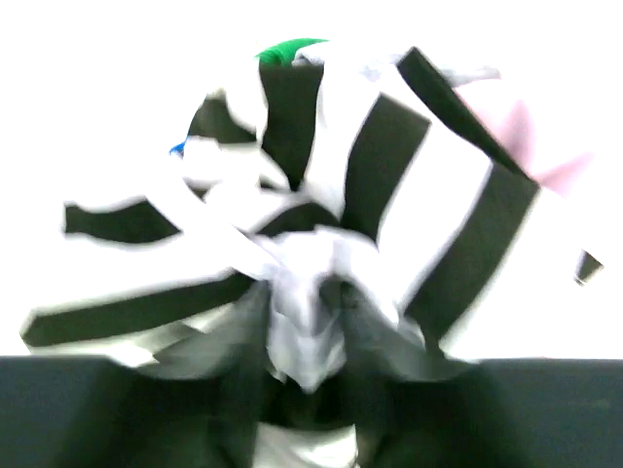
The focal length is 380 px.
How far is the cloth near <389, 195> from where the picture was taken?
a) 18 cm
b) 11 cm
b
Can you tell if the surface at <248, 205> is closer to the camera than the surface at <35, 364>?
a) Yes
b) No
b
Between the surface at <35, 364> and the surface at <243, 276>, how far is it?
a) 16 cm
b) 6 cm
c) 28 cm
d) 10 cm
d
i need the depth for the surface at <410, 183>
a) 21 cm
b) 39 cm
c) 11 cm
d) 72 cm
c
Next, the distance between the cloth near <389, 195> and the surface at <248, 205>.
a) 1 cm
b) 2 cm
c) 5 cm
c
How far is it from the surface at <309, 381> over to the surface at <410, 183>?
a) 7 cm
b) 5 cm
a
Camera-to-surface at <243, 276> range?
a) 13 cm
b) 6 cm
a
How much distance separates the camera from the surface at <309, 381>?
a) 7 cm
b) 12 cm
b
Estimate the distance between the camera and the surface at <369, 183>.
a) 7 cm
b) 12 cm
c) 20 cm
b
